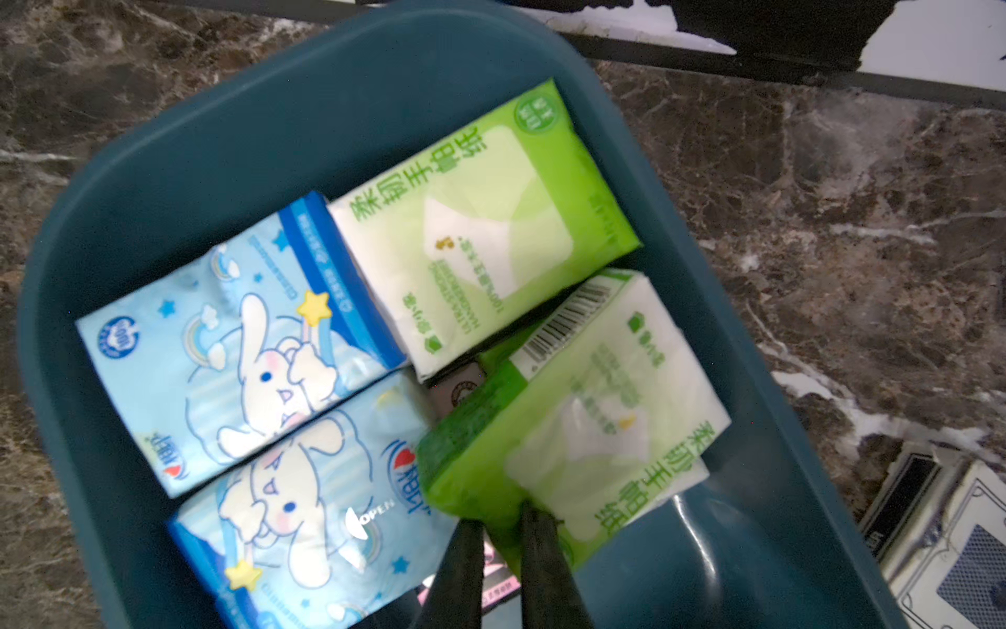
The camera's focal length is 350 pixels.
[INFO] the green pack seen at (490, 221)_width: 5 cm
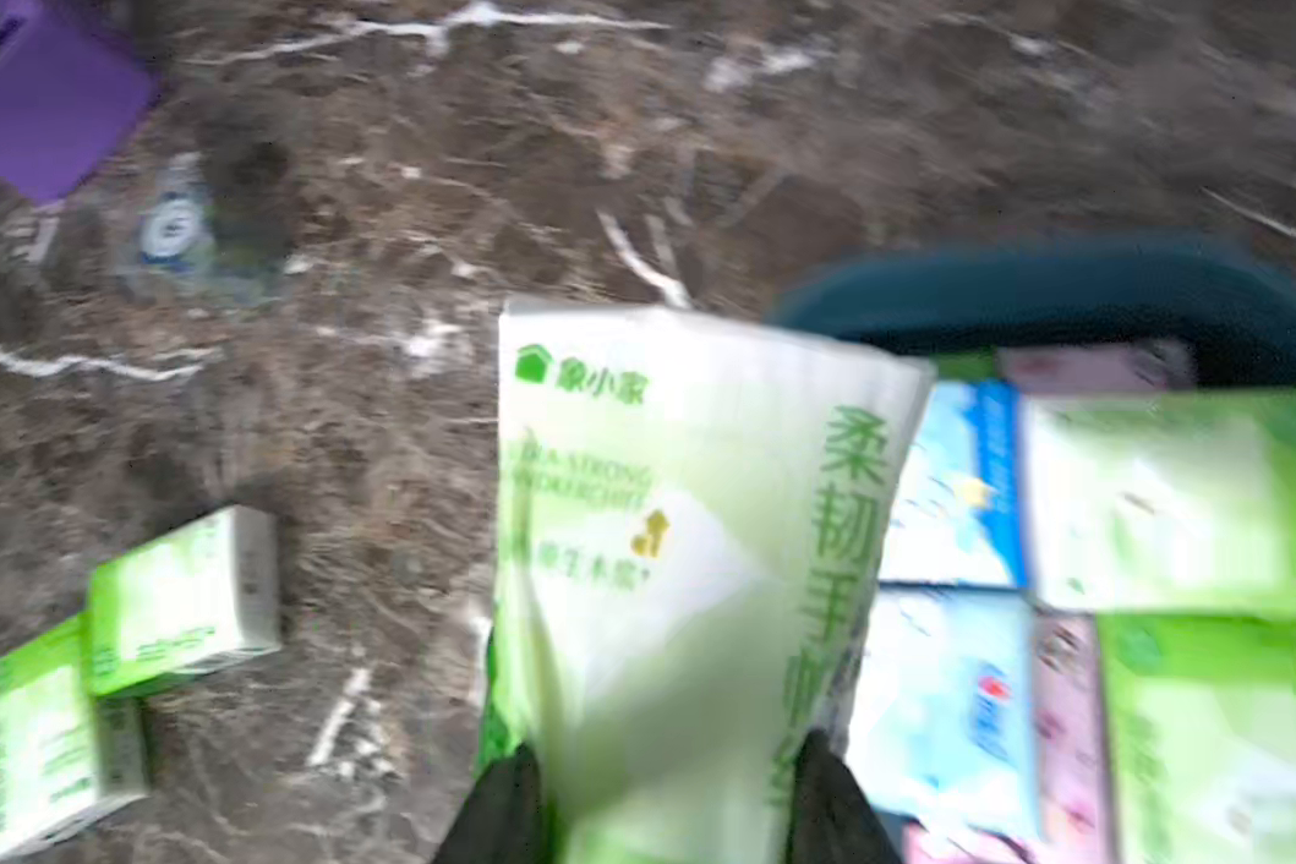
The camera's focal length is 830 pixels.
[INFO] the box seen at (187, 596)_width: 6 cm
